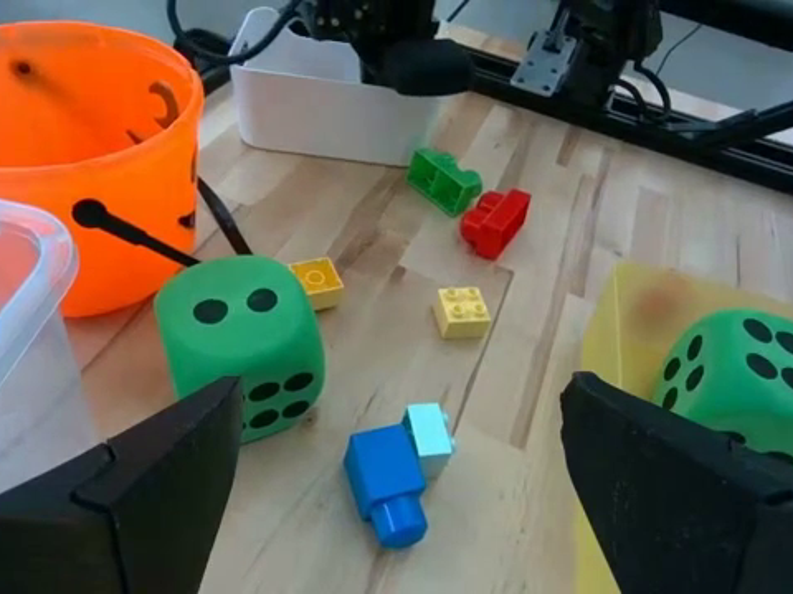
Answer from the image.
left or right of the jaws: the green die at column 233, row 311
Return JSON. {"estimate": "left"}
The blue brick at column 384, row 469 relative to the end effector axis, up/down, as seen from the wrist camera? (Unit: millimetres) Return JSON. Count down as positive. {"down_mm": 124}
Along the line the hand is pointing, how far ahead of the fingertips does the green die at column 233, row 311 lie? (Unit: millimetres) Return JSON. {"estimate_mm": 163}
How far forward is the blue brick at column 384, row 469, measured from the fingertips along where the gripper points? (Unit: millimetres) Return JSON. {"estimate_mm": 139}
